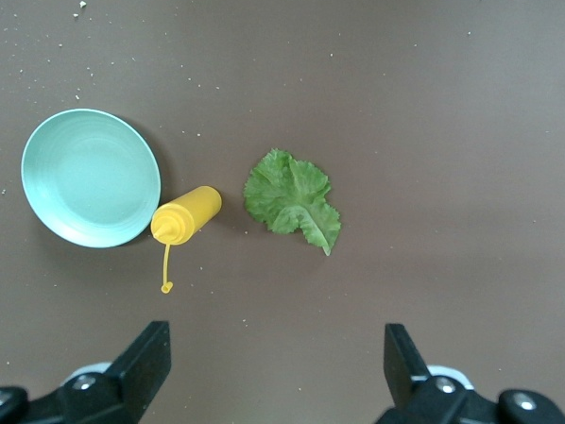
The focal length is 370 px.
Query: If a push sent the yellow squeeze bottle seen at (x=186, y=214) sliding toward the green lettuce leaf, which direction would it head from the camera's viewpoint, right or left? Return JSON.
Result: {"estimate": "right"}
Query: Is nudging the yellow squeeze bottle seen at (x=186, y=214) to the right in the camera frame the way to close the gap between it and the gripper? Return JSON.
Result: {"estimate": "yes"}
